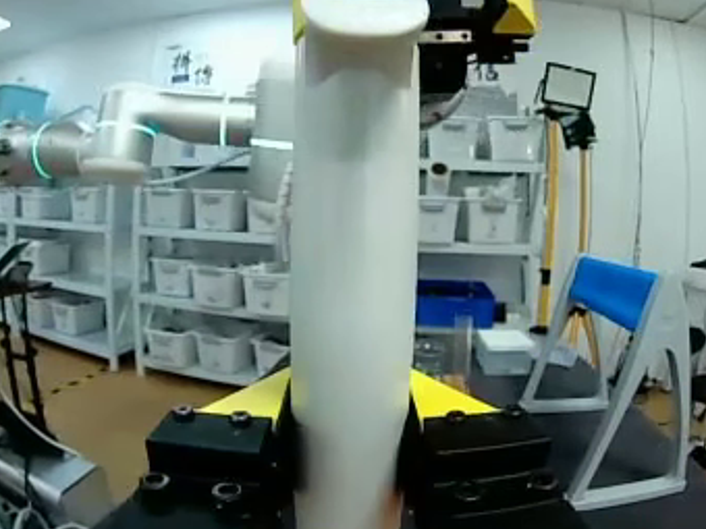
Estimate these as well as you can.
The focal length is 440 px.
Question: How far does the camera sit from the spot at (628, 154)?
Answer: 244.0 cm

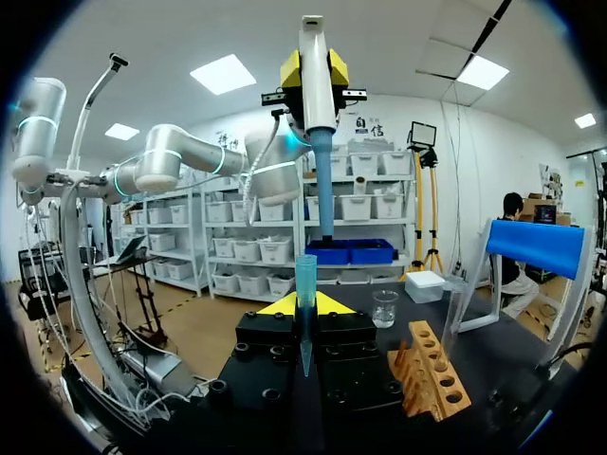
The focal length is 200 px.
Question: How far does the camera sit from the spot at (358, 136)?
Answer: 231.0 cm

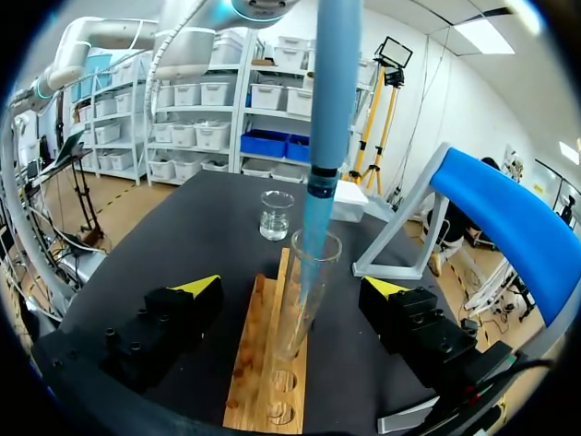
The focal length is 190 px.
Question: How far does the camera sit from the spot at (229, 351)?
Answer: 19.3 cm

